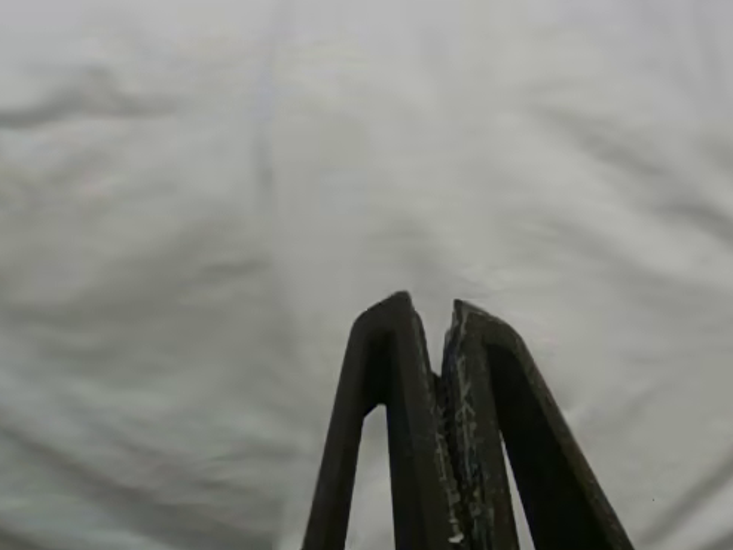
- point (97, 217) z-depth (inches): 20
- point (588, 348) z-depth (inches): 15
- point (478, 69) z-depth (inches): 15
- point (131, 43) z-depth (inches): 19
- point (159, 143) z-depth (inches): 19
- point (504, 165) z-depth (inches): 15
